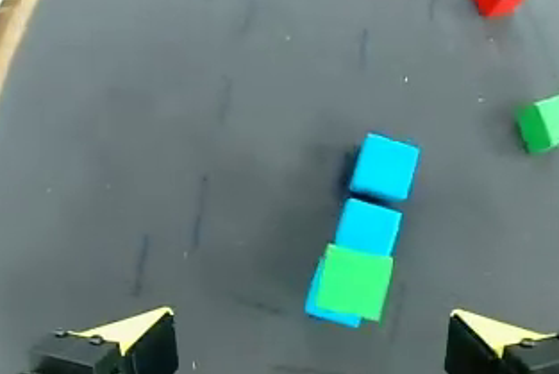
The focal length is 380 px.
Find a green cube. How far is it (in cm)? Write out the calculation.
Position in the image: (354, 276)
Opposite edges: (347, 313), (360, 252)
Apparent size = √((360 - 347)² + (313 - 252)²) = 62 px
True size ≈ 2.9 cm
Depth = focal length · true size / apparent size = 380 · 2.9 / 62 = 17.8 cm
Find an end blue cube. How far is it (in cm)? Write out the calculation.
Position in the image: (386, 161)
Opposite edges: (377, 197), (393, 140)
Apparent size = √((393 - 377)² + (197 - 140)²) = 59 px
True size ≈ 3.2 cm
Depth = focal length · true size / apparent size = 380 · 3.2 / 59 = 20.6 cm
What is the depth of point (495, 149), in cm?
23.3
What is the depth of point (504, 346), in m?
0.076
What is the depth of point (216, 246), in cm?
22.4
